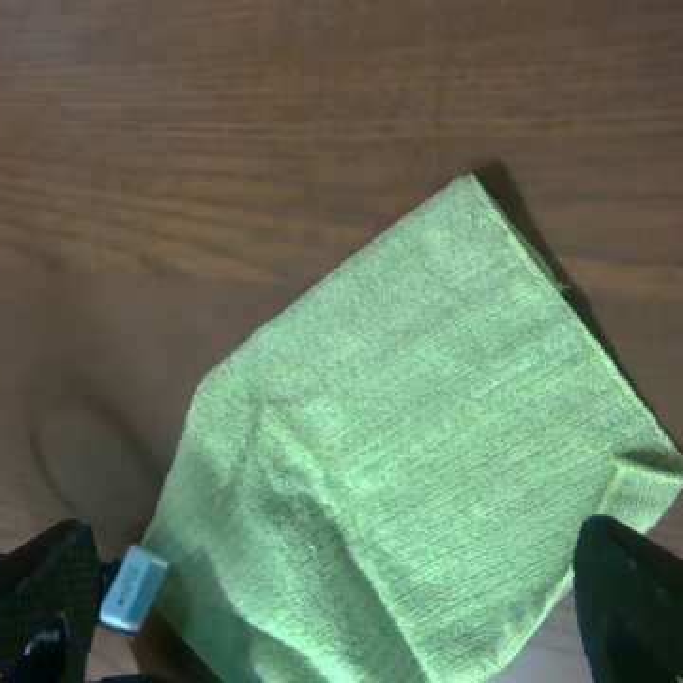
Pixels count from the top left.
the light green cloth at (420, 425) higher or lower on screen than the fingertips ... higher
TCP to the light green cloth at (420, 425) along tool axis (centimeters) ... 19.7
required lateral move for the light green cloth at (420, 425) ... right
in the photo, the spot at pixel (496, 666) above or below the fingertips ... below
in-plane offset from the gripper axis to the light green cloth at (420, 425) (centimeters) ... 4.6 right, then 10.0 down
